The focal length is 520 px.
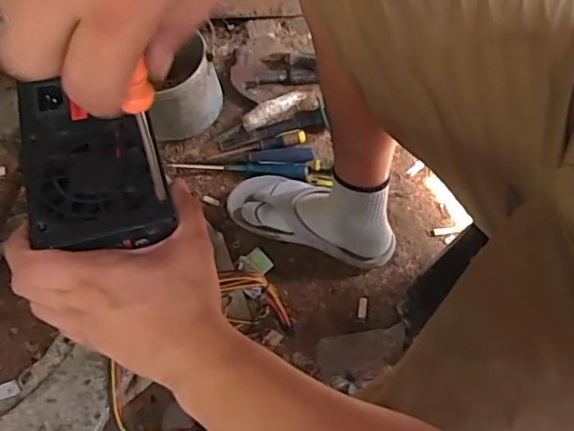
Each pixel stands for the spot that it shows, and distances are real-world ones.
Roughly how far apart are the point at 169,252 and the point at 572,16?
14.32 inches

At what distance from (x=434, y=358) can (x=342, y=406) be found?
0.361 feet

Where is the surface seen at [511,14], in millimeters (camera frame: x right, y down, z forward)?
(182, -163, 412)

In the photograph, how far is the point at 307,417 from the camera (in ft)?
0.874

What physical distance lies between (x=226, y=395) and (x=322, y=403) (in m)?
0.052

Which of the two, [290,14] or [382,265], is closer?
[382,265]

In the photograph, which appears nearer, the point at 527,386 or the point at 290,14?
the point at 527,386

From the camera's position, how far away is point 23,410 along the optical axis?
0.425 metres

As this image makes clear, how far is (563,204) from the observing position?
34.6 centimetres

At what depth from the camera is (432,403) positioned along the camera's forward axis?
333 millimetres

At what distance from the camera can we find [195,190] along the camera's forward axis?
90.5cm

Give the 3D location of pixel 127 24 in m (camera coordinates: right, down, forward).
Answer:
(-0.053, -0.064, 0.174)

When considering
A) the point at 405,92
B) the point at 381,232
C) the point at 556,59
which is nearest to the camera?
the point at 556,59

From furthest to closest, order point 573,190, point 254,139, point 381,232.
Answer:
point 254,139
point 381,232
point 573,190

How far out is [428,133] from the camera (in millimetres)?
463

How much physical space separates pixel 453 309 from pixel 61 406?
31.1cm

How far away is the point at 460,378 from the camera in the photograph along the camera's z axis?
33.9 centimetres

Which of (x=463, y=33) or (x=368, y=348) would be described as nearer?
(x=463, y=33)

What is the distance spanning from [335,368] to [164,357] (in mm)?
496

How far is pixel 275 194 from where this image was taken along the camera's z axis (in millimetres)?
851

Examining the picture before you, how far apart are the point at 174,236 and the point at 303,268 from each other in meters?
0.522

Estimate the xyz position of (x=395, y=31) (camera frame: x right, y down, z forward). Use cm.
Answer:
(9.3, -15.8, 44.0)

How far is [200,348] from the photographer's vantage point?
0.304 meters
